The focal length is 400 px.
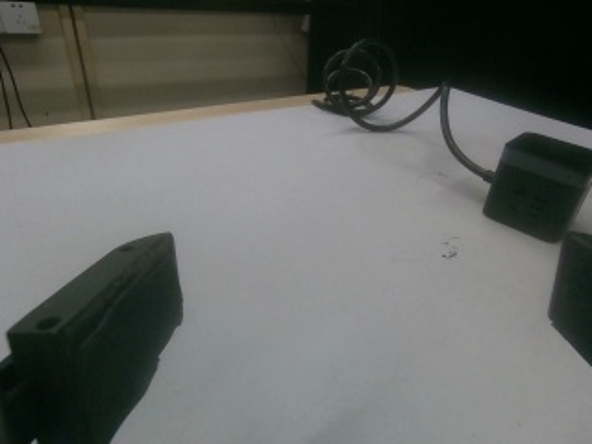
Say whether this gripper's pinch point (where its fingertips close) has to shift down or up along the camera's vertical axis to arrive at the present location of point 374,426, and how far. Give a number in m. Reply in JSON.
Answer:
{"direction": "down", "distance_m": 0.073}

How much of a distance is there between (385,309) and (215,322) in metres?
0.088

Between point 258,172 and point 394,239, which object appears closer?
point 394,239

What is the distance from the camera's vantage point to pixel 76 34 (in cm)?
124.7

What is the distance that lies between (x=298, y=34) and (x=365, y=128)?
4.550ft

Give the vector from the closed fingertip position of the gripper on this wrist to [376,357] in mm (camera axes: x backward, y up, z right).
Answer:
(-72, -56, 19)

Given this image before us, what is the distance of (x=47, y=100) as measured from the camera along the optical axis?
1.285 m

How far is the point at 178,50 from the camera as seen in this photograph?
1427 millimetres

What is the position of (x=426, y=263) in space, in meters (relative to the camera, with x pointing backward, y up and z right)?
(-0.248, -0.026, 0.082)

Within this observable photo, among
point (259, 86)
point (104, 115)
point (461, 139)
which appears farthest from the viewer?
point (259, 86)

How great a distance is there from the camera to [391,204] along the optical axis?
0.308 meters

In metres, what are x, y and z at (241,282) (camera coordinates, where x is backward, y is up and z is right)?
(-0.223, -0.033, -0.029)

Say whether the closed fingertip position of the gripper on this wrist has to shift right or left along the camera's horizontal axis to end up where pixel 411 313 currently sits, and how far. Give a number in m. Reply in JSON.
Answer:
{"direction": "right", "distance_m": 0.044}

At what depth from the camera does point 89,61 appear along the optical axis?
1298mm

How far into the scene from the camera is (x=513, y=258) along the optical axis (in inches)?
10.20

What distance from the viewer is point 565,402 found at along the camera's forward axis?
16.8cm

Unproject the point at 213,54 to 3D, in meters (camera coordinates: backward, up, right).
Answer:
(-1.503, 0.618, -0.301)

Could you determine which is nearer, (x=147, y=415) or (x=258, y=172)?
(x=147, y=415)

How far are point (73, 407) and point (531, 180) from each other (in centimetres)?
28.7

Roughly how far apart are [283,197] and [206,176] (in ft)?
0.220

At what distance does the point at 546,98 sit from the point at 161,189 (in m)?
0.881

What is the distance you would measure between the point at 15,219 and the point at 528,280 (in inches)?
12.59

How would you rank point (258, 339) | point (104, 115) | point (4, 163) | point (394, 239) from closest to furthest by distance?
point (258, 339) → point (394, 239) → point (4, 163) → point (104, 115)

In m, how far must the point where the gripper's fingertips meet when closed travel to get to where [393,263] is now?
0.141

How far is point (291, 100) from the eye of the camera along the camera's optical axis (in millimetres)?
551

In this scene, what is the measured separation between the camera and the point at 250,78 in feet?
5.347

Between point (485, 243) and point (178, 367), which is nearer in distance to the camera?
point (178, 367)
